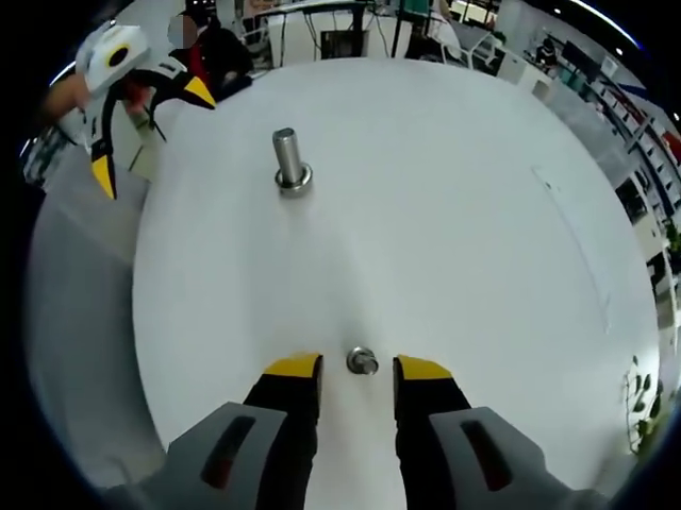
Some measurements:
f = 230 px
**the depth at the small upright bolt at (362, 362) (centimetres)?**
The camera is 14.3 cm from the small upright bolt at (362, 362).

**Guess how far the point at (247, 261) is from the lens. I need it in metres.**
0.179 m.

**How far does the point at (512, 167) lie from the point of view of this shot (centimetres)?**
Roughly 24.6 cm.

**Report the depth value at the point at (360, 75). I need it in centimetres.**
Depth: 33.5 cm.

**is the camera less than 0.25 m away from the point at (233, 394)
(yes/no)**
yes

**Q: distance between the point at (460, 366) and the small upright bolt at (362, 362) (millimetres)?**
Best guess: 80 mm.

